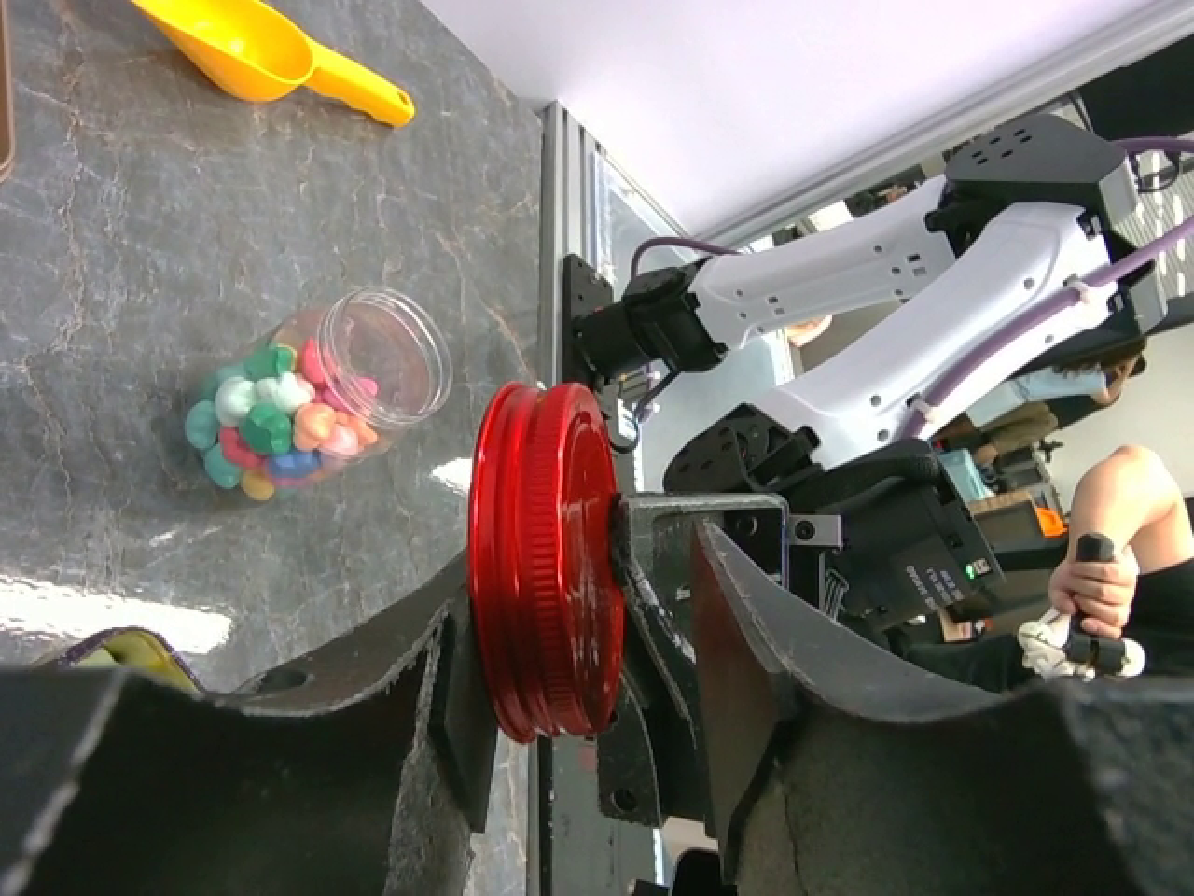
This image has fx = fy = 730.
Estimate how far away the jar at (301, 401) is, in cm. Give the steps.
True size ≈ 13.2 cm
Edge pixels: (200, 452), (440, 332)
Size in the image = √((440 - 200)² + (452 - 332)²) = 268 px
Distance = focal length × true size / size in the image = 730 × 13.2 / 268 = 36.0 cm
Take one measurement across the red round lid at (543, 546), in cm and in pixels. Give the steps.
True size ≈ 5.9 cm
Edge pixels: (532, 387), (556, 733)
Size in the image = √((556 - 532)² + (733 - 387)²) = 347 px
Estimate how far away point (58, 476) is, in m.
0.312
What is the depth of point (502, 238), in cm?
63.9
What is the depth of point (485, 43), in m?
0.715
